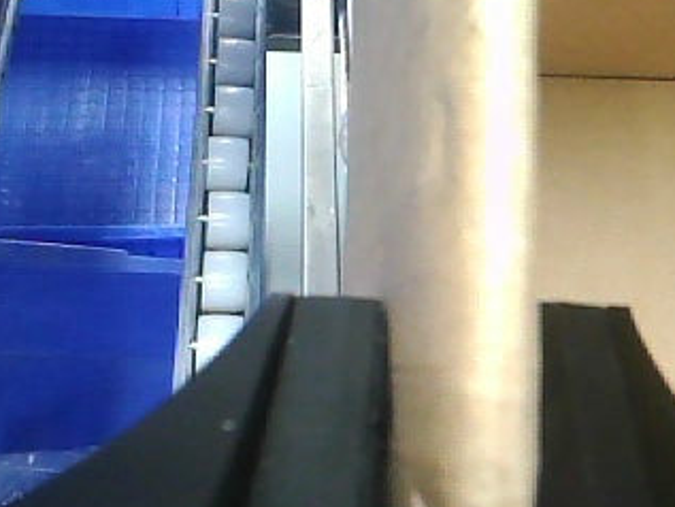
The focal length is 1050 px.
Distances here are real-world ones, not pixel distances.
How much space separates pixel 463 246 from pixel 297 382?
0.82 inches

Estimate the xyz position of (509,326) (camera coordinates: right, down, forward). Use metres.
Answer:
(0.015, 0.006, 0.092)

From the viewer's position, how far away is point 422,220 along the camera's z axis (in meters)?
0.099

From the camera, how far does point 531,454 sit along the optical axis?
90 mm

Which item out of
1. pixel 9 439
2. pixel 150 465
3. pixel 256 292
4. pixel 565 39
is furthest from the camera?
pixel 9 439

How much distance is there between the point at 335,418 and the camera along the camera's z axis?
0.095 metres

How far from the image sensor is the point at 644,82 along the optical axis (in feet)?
1.126

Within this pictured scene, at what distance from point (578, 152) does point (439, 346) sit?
25.4 centimetres

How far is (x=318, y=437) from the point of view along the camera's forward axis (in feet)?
0.305

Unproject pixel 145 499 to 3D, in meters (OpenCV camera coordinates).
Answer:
(-0.014, 0.017, 0.079)

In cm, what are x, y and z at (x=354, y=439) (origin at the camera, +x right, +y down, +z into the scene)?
(0.2, 1.6, 9.2)

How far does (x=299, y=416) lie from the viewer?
96 mm

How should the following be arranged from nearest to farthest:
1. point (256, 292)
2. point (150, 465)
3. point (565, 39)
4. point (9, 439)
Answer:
point (150, 465), point (565, 39), point (256, 292), point (9, 439)

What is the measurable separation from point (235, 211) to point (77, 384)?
20.22 inches

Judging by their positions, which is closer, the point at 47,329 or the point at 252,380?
the point at 252,380

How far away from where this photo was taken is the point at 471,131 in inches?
3.69

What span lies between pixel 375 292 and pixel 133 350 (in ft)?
2.991

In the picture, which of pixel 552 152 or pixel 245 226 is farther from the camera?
pixel 245 226

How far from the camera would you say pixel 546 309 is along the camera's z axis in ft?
0.360

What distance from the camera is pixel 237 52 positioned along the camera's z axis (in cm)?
60.1

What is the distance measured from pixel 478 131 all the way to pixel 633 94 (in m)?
0.266

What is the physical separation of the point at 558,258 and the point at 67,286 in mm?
700

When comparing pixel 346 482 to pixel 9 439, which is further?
pixel 9 439
